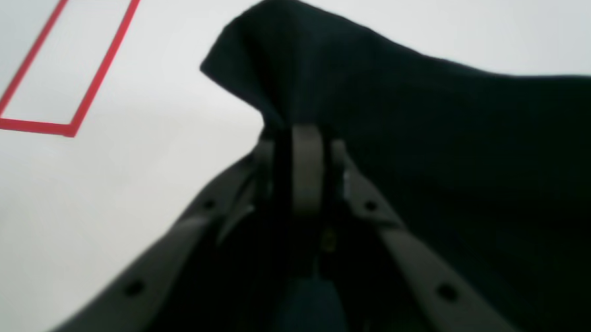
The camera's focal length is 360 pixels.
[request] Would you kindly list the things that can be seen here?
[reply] A dark cloth, a black gripper, a white surface and red lines are in view.
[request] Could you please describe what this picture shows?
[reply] A black gripper is up against a dark piece of fabric on a white surface, with a red outline partly visible in the upper left.
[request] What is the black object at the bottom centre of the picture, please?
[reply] A robot-style gripper
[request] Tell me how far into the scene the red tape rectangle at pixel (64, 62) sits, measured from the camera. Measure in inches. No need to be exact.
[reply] 14 inches.
